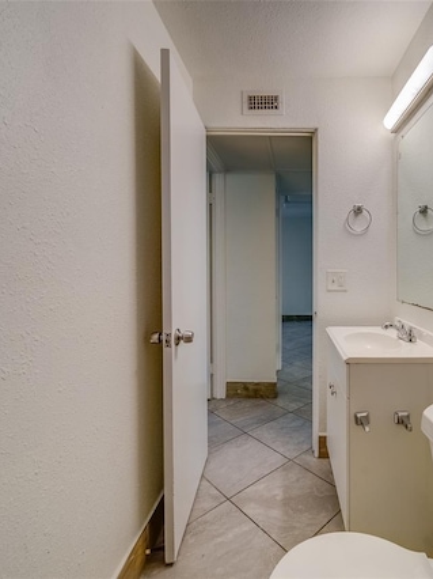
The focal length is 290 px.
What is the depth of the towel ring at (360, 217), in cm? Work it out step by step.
Endpoints: (358, 204), (358, 235)
True span: about 18.9 cm
Apparent span = 235 - 204 = 31 px
Distance = focal length * true span / apparent span = 290 * 18.9 / 31 = 176.8 cm
